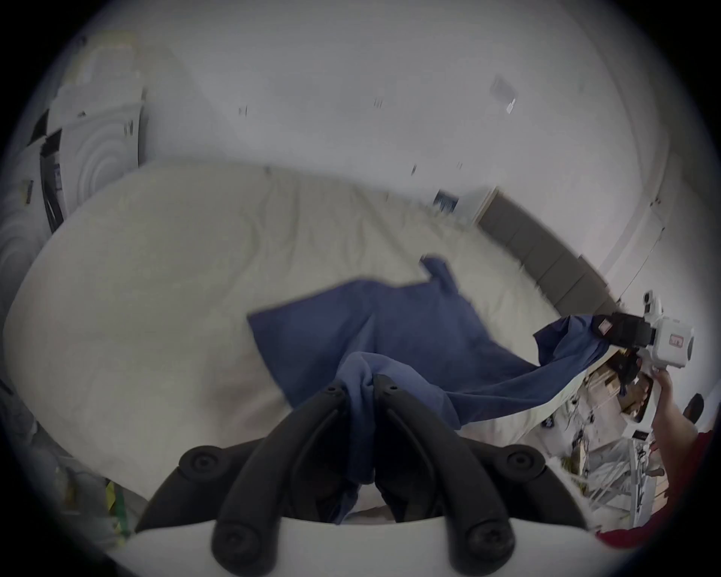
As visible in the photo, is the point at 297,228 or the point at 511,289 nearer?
the point at 297,228

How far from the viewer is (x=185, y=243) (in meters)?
0.32

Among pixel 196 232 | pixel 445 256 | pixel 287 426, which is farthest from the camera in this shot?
pixel 445 256

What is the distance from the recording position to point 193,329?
0.23 metres

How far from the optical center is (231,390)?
0.675 ft

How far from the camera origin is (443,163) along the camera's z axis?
1.08 metres

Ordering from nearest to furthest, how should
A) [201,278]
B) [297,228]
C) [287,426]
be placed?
[287,426] < [201,278] < [297,228]

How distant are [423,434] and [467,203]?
5.141 feet

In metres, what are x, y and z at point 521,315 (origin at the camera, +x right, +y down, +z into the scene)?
(0.579, 0.095, 0.624)

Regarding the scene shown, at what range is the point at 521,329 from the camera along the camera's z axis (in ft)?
1.85

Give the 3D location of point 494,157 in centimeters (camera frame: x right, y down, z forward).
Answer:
(87.6, -86.6, 104.6)

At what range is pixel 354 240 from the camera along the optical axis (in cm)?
53.3

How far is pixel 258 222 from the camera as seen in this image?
1.465 ft

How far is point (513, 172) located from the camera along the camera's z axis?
1.13 meters

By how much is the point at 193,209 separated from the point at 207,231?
0.12m

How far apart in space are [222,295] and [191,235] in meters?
0.19

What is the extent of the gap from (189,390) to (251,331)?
0.12m

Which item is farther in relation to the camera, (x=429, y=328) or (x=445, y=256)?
(x=445, y=256)

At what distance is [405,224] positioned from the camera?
758mm

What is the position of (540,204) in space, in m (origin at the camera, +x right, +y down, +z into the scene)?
(1.574, -0.742, 1.336)

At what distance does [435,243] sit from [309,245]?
18.83 inches

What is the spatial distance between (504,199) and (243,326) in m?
1.49
